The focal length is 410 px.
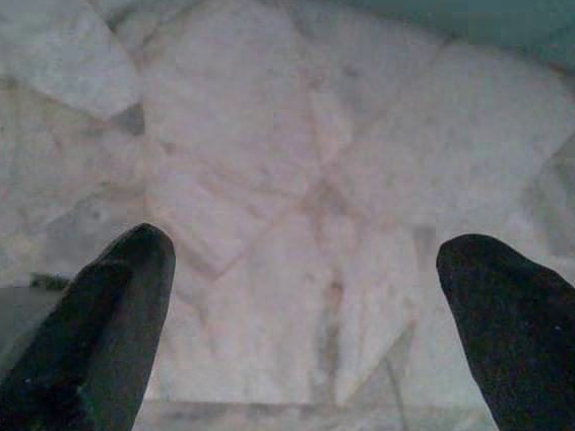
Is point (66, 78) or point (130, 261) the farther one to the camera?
point (66, 78)

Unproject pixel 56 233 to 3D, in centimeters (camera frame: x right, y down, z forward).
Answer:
(-34.8, 2.8, 60.4)

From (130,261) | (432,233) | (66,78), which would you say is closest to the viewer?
(130,261)

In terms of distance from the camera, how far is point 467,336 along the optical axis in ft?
0.29

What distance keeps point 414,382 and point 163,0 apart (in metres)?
0.77

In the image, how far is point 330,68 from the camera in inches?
28.45

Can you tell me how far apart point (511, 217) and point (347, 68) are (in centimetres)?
42.8

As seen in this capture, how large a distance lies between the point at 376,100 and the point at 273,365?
494 mm

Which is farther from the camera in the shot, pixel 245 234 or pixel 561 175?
pixel 561 175

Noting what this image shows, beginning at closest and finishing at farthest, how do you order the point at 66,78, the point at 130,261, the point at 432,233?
the point at 130,261
the point at 66,78
the point at 432,233

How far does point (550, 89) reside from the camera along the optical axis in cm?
85.1

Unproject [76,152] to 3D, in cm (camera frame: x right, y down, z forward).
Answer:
(-32.4, -9.7, 61.7)

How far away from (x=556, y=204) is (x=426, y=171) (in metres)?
0.30

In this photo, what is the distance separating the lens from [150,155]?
64.1 cm

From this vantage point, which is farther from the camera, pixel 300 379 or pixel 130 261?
pixel 300 379

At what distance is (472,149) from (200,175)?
0.52 metres

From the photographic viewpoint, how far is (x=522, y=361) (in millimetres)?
70

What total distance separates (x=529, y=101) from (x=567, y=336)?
36.67 inches

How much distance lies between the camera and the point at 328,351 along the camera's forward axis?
0.69 meters

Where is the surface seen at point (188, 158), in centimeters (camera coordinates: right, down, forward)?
(-15.9, -9.1, 65.4)

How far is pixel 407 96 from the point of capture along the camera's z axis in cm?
76.8

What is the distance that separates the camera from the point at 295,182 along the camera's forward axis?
0.69m

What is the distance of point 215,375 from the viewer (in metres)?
0.65
